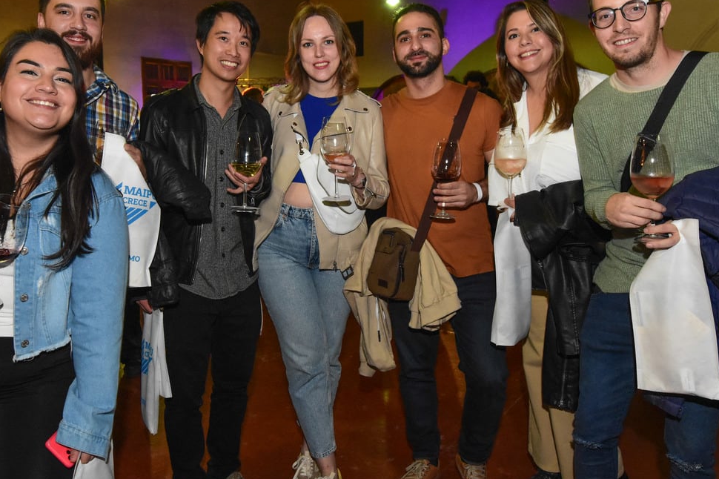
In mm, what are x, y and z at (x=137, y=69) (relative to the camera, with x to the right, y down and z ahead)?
(-4745, -3634, 13513)

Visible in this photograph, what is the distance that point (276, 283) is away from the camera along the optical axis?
8.60ft

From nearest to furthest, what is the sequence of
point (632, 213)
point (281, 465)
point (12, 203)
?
point (12, 203) < point (632, 213) < point (281, 465)

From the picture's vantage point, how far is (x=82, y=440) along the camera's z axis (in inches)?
66.9

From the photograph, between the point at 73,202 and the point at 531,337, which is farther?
the point at 531,337

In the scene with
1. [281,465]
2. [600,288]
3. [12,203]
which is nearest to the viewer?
[12,203]

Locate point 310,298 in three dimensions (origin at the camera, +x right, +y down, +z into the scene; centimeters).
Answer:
(-20, 24, 265)

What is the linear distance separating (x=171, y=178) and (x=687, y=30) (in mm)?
8110

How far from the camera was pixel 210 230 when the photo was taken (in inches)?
101

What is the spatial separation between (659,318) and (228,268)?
1.55 metres

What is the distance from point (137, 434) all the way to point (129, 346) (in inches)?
42.2

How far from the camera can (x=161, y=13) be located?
13856 mm

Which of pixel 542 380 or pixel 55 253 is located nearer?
pixel 55 253

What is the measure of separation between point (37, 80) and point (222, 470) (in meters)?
1.89

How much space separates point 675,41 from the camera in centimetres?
851

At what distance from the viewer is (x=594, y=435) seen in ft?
7.25

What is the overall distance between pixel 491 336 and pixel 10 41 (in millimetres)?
2020

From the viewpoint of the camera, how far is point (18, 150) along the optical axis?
1.82 metres

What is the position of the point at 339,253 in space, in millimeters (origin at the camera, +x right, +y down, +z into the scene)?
(-82, 56, 2684)

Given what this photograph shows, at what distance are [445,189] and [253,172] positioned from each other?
2.41 feet

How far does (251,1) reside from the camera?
1582 cm

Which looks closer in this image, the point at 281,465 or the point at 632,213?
the point at 632,213

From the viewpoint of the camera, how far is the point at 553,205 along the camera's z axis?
92.5 inches
